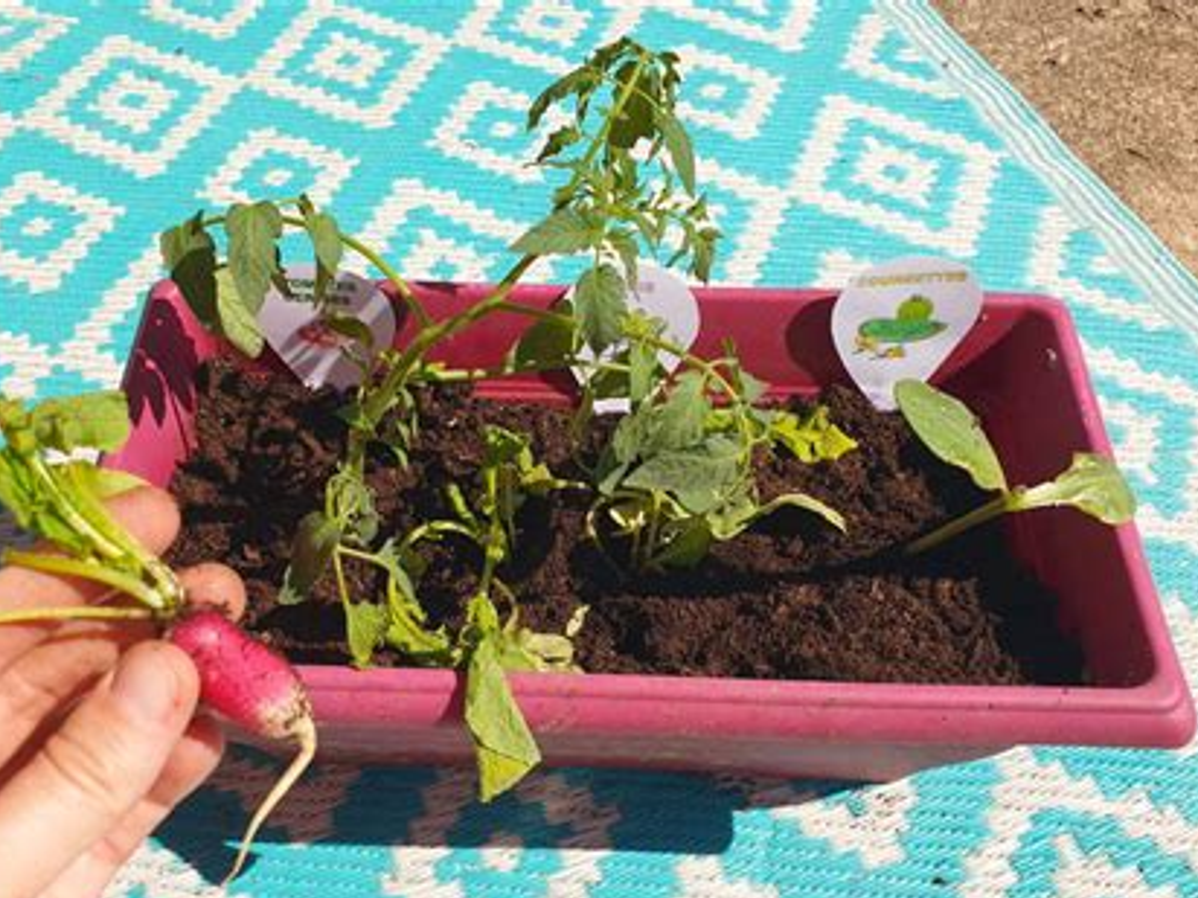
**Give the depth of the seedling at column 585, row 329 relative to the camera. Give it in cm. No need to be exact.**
roughly 50 cm

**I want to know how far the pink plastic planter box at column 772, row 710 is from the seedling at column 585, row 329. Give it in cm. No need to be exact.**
roughly 13 cm

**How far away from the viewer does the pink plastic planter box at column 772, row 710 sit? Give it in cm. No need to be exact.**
roughly 54 cm

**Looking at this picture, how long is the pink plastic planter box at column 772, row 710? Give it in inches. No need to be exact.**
roughly 13 in

